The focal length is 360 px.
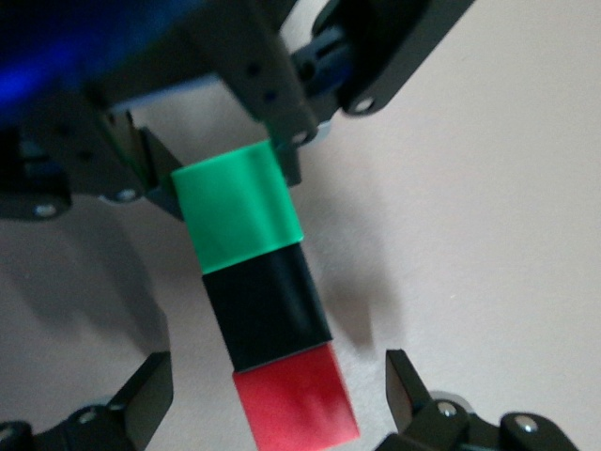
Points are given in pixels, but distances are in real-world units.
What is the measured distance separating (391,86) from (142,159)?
0.077 meters

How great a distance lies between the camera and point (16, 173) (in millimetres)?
91

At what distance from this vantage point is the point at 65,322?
15.6 cm

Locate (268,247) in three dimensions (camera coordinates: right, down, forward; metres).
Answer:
(-0.012, 0.007, 0.130)

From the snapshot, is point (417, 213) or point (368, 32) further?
point (417, 213)

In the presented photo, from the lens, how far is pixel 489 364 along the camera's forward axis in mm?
170

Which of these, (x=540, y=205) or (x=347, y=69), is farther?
(x=540, y=205)

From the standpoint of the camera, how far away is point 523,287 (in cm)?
17.0

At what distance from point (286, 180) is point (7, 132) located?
8.5cm

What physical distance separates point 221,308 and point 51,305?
83mm

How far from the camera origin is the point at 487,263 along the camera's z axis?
16.9 cm

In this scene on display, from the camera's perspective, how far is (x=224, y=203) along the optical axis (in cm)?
13.0

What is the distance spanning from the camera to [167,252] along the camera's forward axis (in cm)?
15.9

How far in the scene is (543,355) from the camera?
0.171 metres

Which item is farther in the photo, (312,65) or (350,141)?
(350,141)

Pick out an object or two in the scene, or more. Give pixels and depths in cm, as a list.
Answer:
- small bright green cube [236,207]: 13.0 cm
- bright red cube [296,405]: 13.2 cm
- matte black cube [267,305]: 13.0 cm

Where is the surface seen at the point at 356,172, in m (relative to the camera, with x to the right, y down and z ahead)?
(0.024, -0.025, 0.165)

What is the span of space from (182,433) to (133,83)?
0.148 metres
